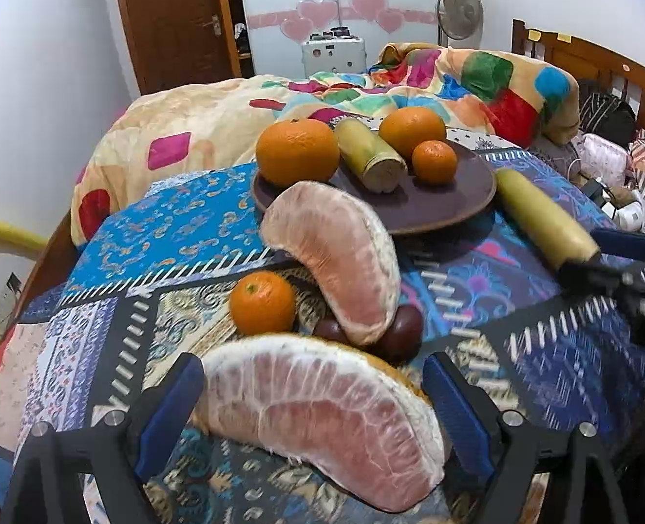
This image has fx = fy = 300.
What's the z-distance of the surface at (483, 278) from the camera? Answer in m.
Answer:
0.154
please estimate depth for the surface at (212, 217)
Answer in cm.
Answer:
23.5
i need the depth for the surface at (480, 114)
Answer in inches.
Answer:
20.3
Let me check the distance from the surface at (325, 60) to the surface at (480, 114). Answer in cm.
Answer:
125.2
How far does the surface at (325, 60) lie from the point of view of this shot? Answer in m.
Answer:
1.408
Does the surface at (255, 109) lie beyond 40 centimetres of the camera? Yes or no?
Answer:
Yes
